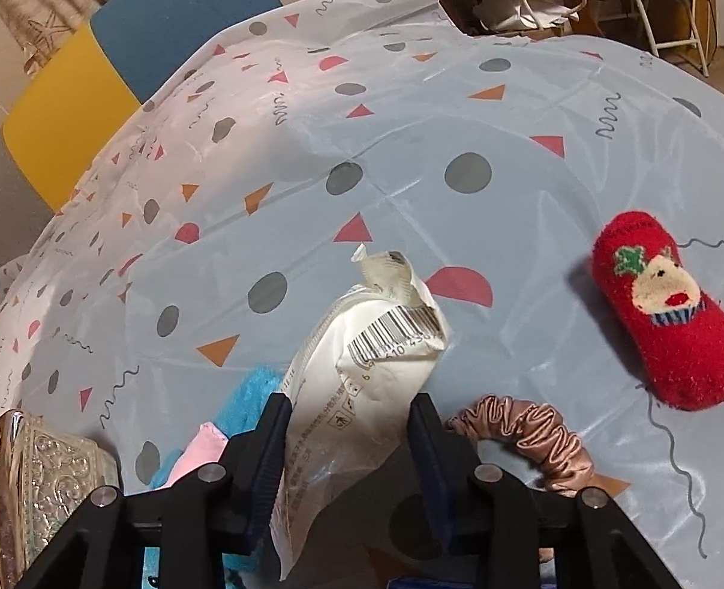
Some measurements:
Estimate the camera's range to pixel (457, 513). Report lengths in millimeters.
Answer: approx. 65 mm
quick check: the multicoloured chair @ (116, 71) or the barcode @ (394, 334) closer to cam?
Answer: the barcode
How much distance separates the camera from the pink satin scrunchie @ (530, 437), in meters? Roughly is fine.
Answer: approx. 0.12 m
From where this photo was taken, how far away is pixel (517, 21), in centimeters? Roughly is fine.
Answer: approx. 56 cm
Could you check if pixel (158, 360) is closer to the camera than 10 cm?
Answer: no
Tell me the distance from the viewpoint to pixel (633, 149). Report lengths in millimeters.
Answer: approx. 183 mm
